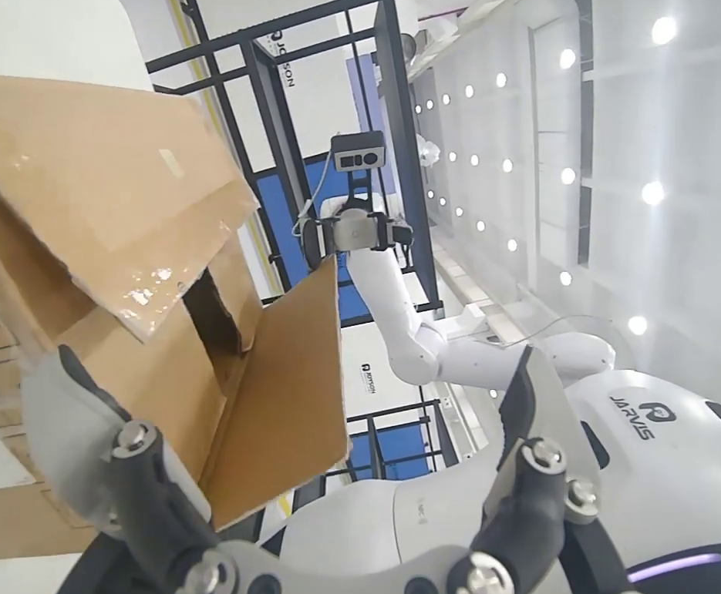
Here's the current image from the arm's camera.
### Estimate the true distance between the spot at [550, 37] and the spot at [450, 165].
about 2.41 m

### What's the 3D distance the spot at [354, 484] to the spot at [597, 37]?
about 5.91 m

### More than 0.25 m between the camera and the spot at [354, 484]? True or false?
true

